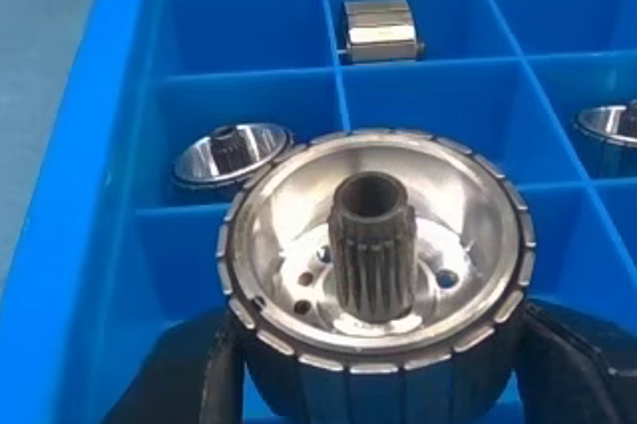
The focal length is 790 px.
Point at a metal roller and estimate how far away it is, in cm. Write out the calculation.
Pixel: (379, 285)
Opposite edges: (225, 290), (524, 290)
Size in the image = 524 − 225 = 299 px
Physical size ≈ 3.6 cm
Depth = focal length × physical size ÷ size in the image = 790 × 3.6 ÷ 299 = 9.5 cm
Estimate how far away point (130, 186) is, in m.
0.171
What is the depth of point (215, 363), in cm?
8.9
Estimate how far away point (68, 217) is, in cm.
14.2
